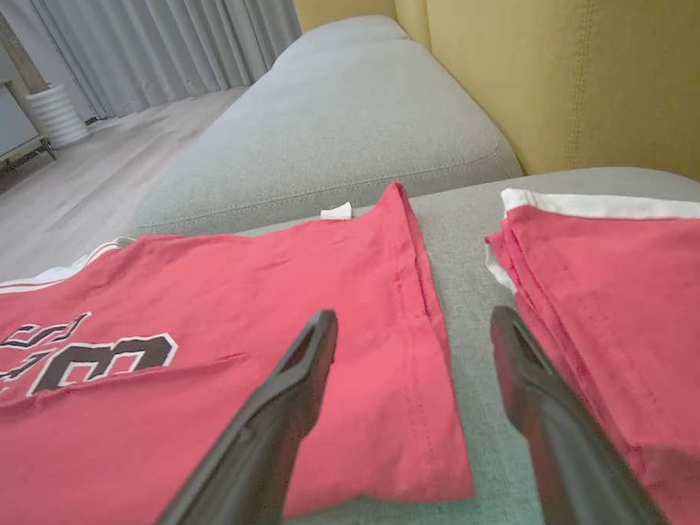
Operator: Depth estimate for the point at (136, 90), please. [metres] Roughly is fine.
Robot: 3.45 m
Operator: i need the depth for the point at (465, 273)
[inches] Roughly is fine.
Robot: 9 in
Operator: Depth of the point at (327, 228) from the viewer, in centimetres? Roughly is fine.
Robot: 32 cm
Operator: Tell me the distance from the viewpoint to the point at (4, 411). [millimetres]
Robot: 207 mm
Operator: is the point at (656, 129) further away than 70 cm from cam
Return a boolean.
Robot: false
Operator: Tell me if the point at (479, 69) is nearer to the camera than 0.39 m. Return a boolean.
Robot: false
